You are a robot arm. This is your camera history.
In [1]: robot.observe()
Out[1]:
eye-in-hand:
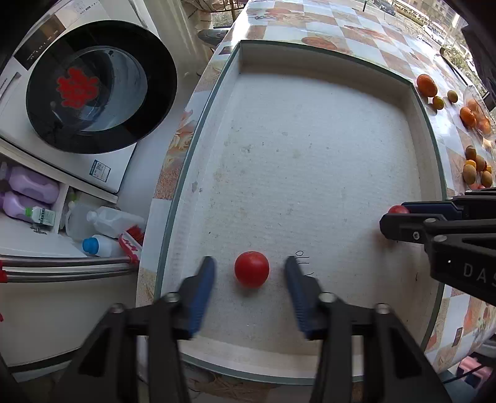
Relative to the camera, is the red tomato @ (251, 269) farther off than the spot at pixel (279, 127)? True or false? False.
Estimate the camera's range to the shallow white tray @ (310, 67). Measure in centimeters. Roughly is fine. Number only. 17
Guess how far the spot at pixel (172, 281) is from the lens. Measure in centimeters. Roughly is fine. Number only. 12
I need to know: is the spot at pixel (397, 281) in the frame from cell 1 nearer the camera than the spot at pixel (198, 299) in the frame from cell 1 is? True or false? False.
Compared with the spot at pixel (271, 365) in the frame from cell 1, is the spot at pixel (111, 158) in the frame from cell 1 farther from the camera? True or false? True.
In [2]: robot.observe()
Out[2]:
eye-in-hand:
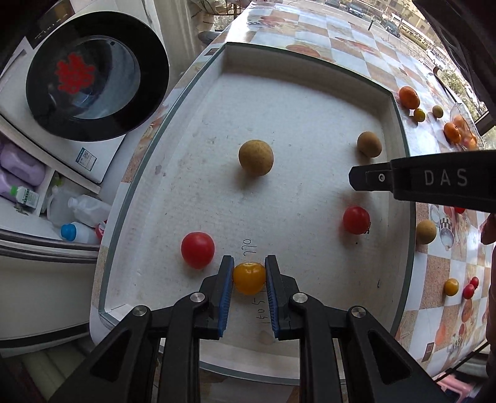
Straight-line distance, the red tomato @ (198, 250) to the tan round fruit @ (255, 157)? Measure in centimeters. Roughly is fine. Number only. 7
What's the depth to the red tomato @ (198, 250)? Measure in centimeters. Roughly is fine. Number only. 12
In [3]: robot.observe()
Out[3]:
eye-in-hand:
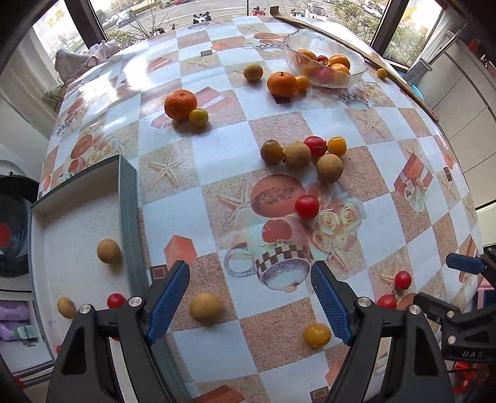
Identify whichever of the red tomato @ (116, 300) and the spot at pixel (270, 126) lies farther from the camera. spot at pixel (270, 126)
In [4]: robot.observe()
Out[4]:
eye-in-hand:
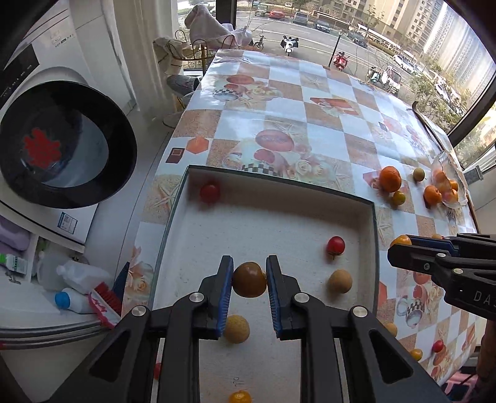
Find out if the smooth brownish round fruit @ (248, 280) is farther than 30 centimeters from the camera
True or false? False.
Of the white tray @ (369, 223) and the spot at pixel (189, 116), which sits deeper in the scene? spot at pixel (189, 116)
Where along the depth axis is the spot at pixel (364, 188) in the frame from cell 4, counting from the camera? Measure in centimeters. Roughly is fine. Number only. 23
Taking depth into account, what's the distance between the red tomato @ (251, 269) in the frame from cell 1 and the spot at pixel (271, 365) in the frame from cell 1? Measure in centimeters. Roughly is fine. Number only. 7
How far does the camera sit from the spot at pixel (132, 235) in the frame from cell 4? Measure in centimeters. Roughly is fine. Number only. 73
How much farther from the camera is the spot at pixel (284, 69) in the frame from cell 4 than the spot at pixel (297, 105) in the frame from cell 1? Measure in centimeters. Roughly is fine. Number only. 18
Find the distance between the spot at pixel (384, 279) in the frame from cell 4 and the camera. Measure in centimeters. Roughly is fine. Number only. 19
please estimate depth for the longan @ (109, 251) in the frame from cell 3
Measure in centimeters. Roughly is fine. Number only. 14
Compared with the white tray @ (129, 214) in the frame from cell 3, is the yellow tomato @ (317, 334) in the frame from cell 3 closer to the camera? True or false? True.
